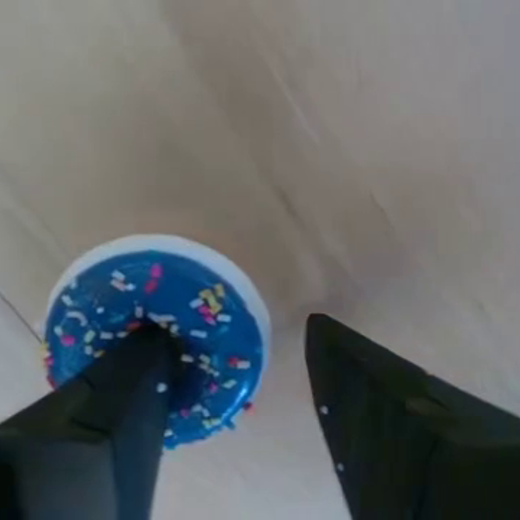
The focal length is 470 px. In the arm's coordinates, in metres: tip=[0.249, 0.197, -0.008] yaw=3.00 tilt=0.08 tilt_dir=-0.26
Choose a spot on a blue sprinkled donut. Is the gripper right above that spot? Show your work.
Blue sprinkled donut: at (184, 301)
Spot straight below the gripper: (249, 341)
Gap right in the image ≈ -0.013 m
Gap up in the image ≈ 0.019 m
Image right, in the arm's axes = (cos(yaw), sin(yaw)) = (cos(3.00), sin(3.00)) = (-0.990, 0.141)
Image up, in the arm's axes = (-sin(yaw), cos(yaw)) = (-0.141, -0.990)
Move = gap right · image right + gap up · image up = -0.013 · (-0.990, 0.141) + 0.019 · (-0.141, -0.990) = (0.010, -0.021) m
Goal = tip + move = (0.249, 0.197) + (0.010, -0.021) = (0.259, 0.176) m
Distance to move = √(0.010² + (-0.021)²) = 0.023 m
Lined up (within 0.02 m)? 0.023 ≥ 0.02, so no
